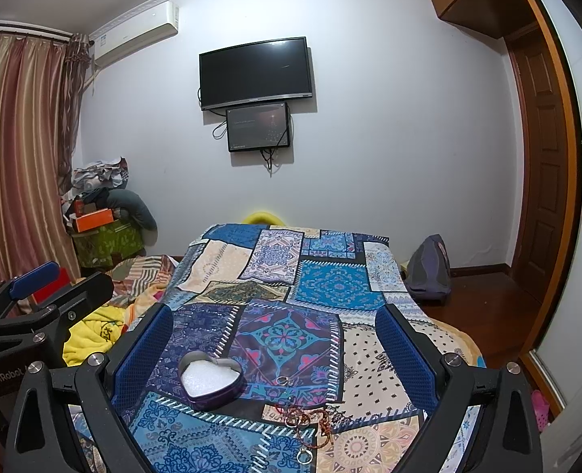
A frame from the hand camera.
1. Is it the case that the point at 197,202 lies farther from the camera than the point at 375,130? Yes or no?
yes
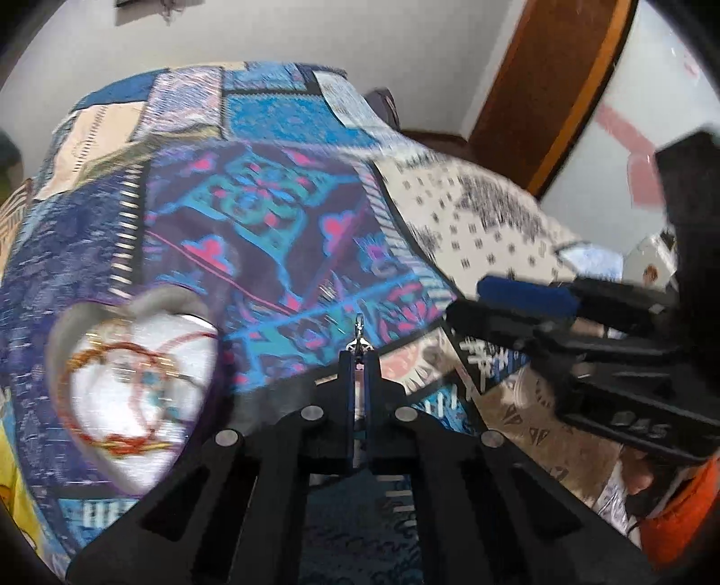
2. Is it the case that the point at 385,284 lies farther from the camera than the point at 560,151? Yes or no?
no
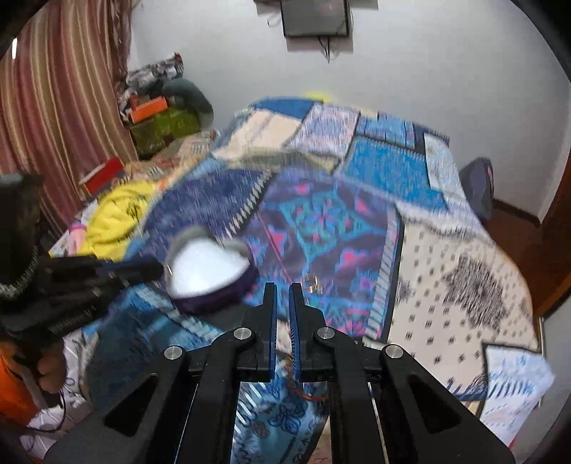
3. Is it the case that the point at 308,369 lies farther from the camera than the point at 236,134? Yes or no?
no
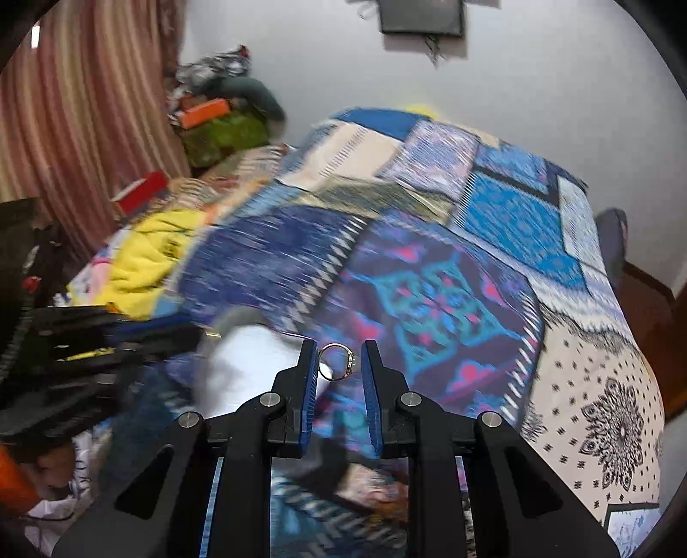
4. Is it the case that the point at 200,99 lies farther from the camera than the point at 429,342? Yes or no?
yes
